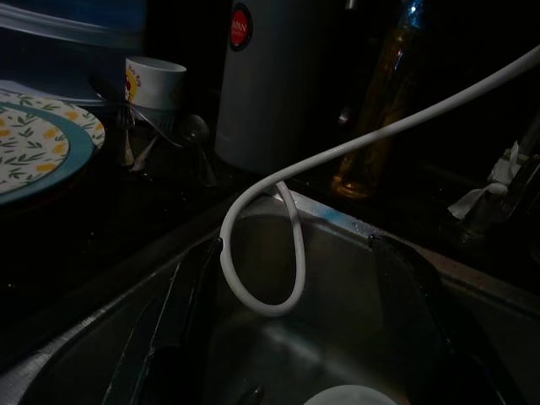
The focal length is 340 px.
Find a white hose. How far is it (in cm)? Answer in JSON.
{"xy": [529, 59], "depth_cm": 24.1}
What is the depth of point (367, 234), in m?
0.409
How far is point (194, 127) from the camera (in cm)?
49.2
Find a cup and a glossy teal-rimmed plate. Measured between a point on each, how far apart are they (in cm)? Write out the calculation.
Cup: pixel (154, 80), depth ≈ 46.6 cm
Glossy teal-rimmed plate: pixel (81, 147), depth ≈ 28.5 cm
Difference in the image plane ≈ 11.7 cm
Depth difference = 46.6 - 28.5 = 18.1 cm
Straight-line distance = √(difference in the image plane² + depth difference²) = √(11.7² + 18.1²) = 21.6 cm
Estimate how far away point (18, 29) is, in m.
0.406
